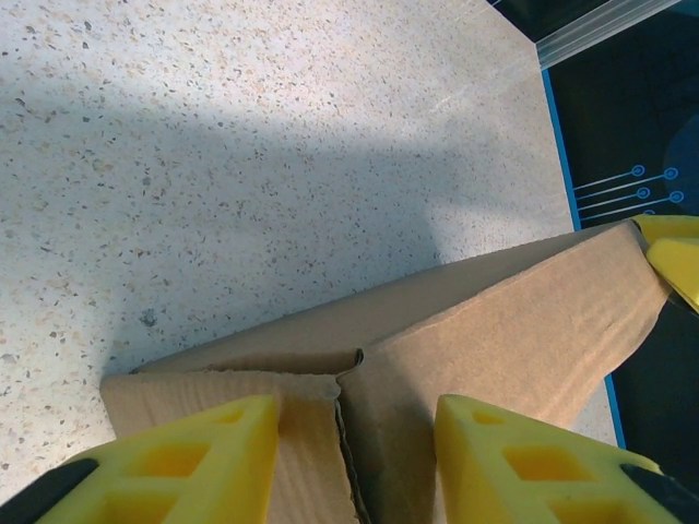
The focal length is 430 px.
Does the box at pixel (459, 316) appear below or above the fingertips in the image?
The box at pixel (459, 316) appears above the fingertips in the image.
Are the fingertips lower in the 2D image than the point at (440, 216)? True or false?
True.
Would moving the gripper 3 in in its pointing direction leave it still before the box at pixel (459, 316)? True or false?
false
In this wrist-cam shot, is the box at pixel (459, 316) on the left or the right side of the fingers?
I'd say right.
